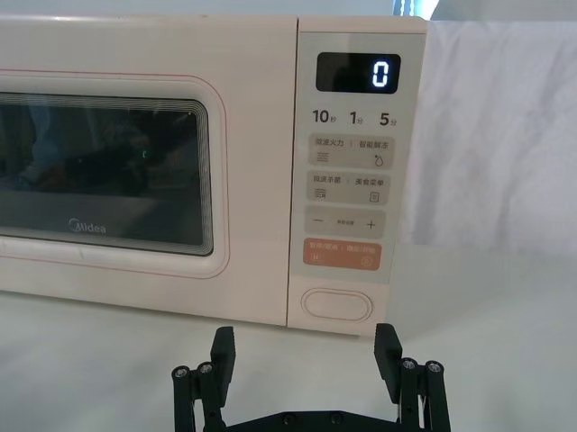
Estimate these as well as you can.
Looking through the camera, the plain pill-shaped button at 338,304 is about 29 cm away.
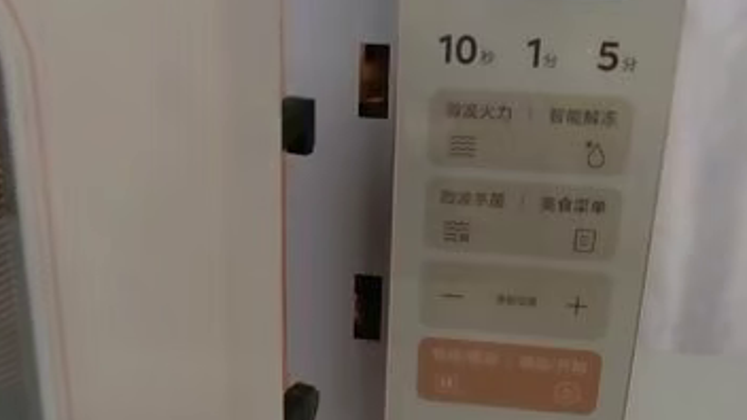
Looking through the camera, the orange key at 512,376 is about 27 cm away.
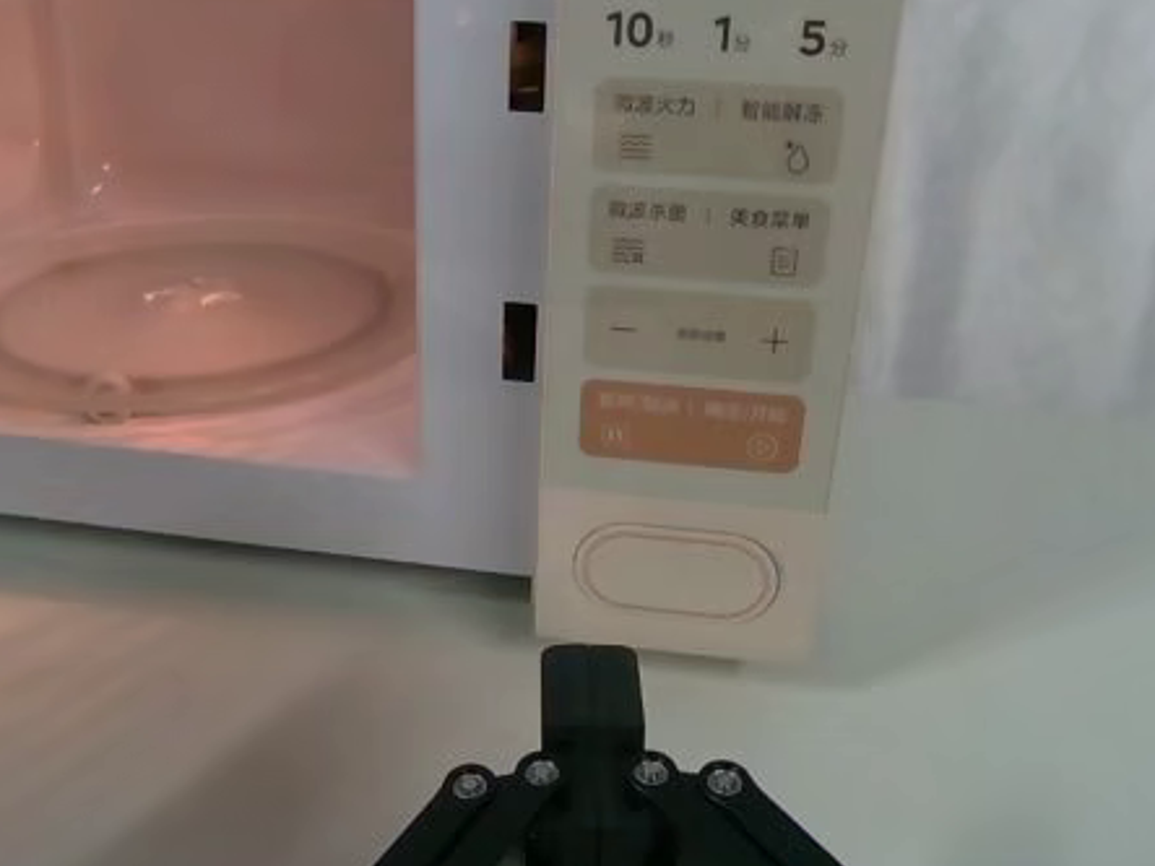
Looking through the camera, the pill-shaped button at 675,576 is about 29 cm away.
